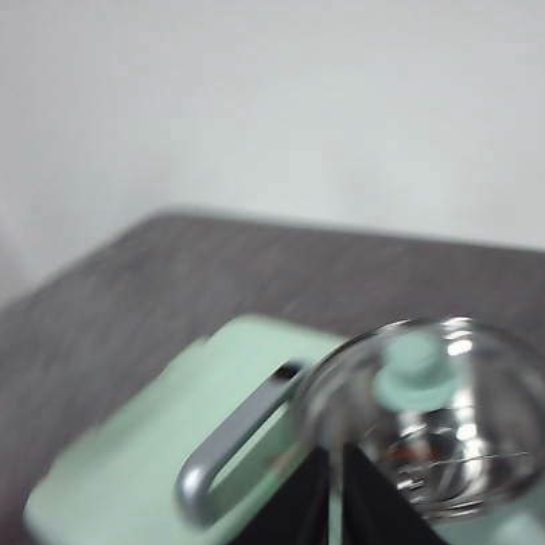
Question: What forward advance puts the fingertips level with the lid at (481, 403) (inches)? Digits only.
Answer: 10.2

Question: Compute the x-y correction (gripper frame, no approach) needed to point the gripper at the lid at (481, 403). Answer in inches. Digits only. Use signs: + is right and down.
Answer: [3.9, 5.1]

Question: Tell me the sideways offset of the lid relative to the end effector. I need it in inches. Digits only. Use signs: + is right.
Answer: 3.9

